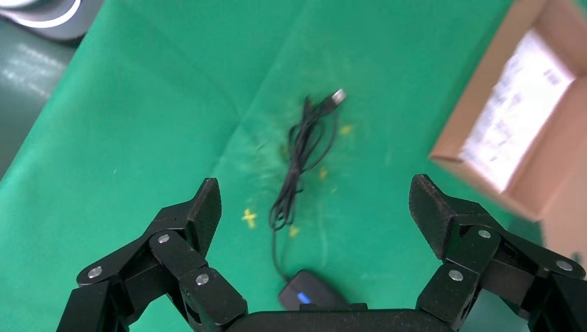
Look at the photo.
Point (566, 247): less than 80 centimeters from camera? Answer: Yes.
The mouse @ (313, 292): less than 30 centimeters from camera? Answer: No.
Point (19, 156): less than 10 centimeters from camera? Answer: No.
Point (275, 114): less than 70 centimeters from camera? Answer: Yes.
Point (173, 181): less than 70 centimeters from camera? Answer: Yes.
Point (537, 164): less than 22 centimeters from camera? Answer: No.
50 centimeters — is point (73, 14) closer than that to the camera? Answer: Yes.
